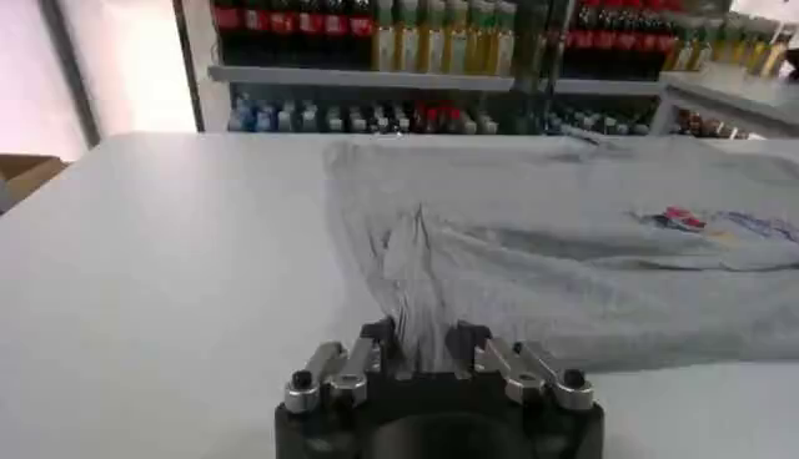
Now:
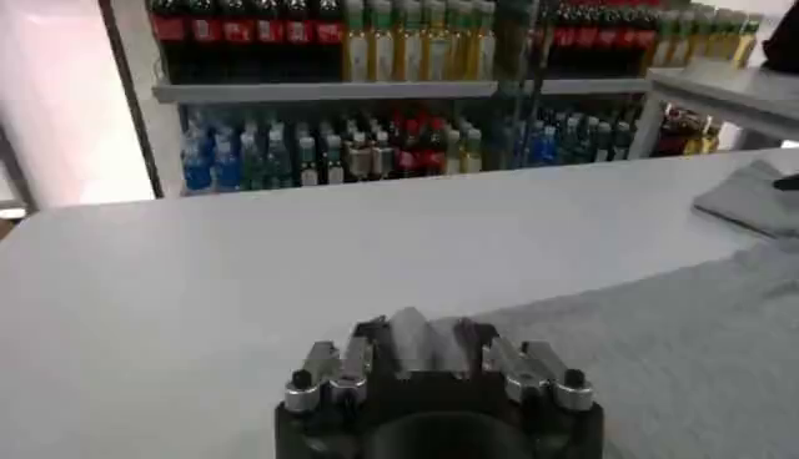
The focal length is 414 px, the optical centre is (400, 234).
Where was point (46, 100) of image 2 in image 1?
[125, 79]
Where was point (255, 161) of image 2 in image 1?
hidden
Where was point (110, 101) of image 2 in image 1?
[175, 82]
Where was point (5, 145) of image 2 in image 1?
[90, 116]
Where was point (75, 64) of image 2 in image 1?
[150, 49]
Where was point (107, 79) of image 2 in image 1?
[175, 63]
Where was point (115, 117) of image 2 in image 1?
[178, 97]
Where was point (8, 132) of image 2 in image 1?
[92, 105]
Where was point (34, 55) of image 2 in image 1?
[119, 40]
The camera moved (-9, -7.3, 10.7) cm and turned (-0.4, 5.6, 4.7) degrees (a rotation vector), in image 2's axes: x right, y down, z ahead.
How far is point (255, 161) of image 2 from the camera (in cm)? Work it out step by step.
In image 1: hidden, so can't triangulate
Estimated depth ~ 100.1 cm
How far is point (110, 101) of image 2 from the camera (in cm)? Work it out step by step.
In image 1: (175, 82)
Lens distortion: small
Corrected for the turn = (175, 82) rotated by (0.4, -5.6, -4.7) degrees = (106, 91)
Parallax in y = 91 - 101 = -10 px
Pixels from centre = 91 - 234 = -143 px
Depth = (focal length * move down - pixels from centre * move ahead) / parallax = (414 * (-7.3) - (-143) * 10.7) / (-10) = (-3022.2 - (-1530.1)) / (-10) = -1492.1 / (-10) = 149.2 cm
